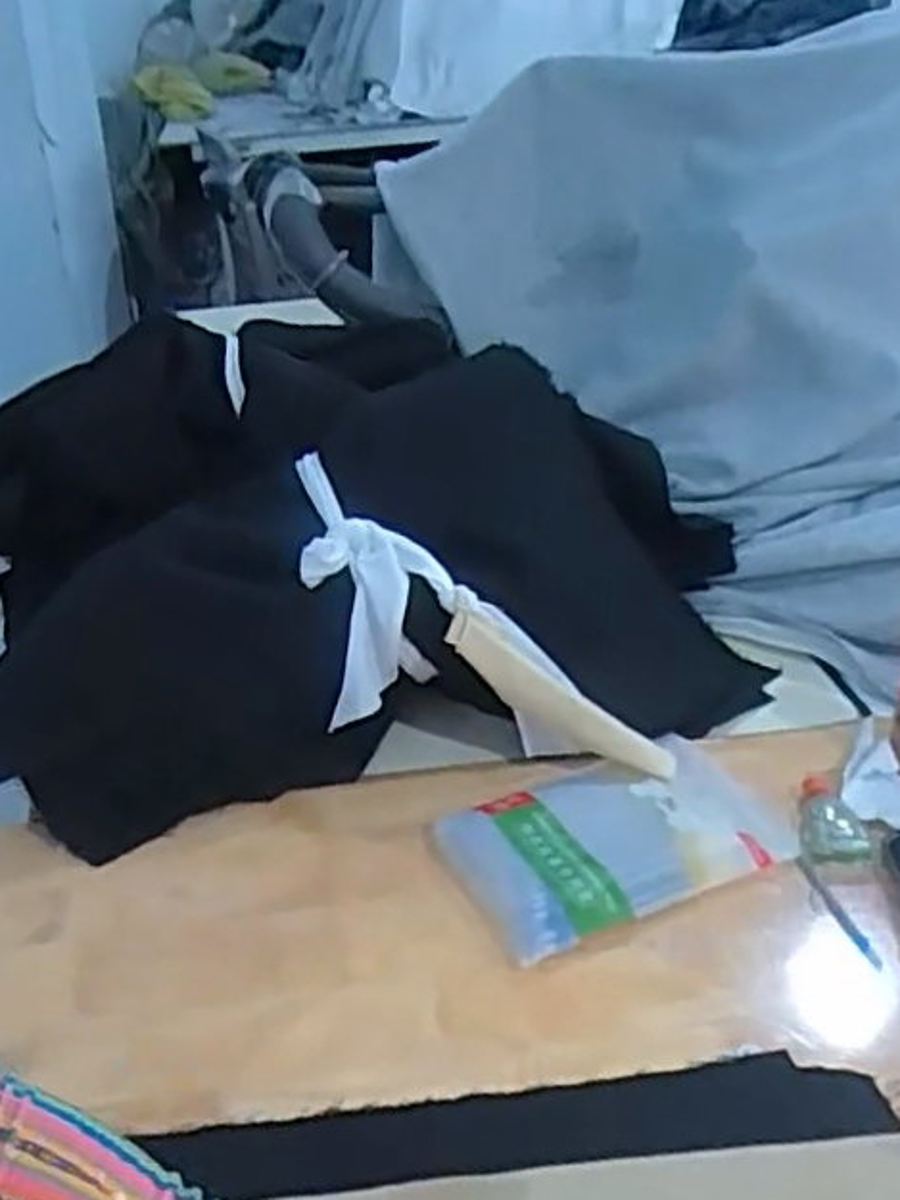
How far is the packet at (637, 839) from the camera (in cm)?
62.7
